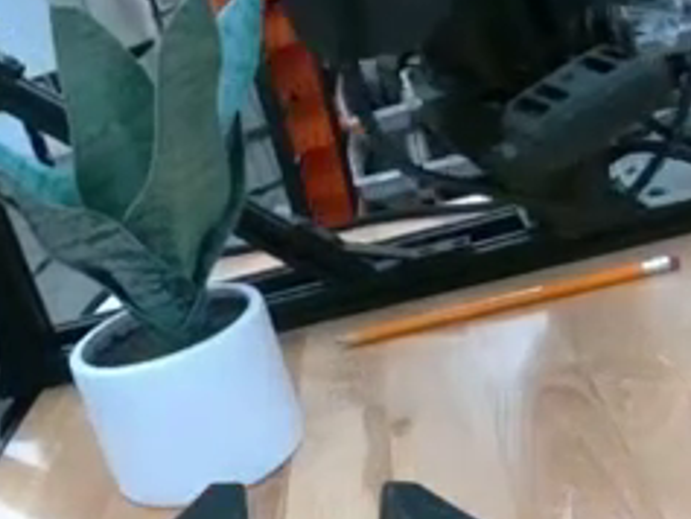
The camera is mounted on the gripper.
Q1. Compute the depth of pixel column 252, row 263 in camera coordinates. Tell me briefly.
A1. 0.660m or so.

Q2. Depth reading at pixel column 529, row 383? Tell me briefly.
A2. Roughly 0.455m.

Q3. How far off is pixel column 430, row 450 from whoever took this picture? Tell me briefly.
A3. It's 0.419m away.

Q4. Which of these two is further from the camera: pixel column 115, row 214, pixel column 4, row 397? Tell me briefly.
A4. pixel column 4, row 397

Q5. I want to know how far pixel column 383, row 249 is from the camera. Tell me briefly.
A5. 0.598m from the camera.

